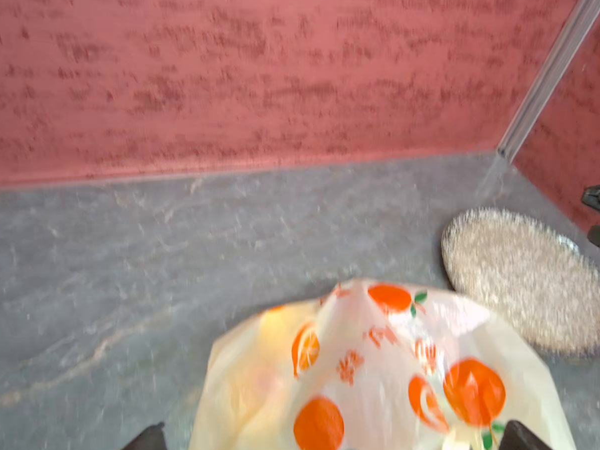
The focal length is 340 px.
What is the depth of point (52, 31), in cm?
40.2
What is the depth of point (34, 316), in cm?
36.7
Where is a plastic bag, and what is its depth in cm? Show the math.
Position in the image: (361, 385)
Endpoints: (197, 415), (563, 415)
Apparent size = 563 − 197 = 366 px
True size ≈ 29.8 cm
Distance from the camera = focal length × true size / apparent size = 340 × 29.8 / 366 = 27.7 cm
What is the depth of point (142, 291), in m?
0.408
